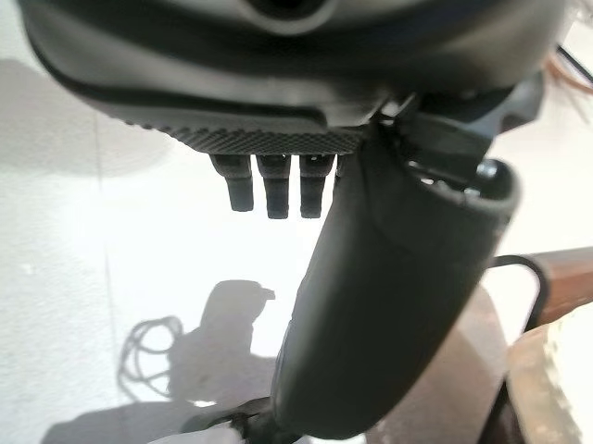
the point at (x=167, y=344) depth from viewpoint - 467 mm
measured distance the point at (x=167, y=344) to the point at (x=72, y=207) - 298 mm
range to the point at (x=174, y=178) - 595 mm
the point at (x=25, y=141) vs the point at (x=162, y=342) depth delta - 97 mm
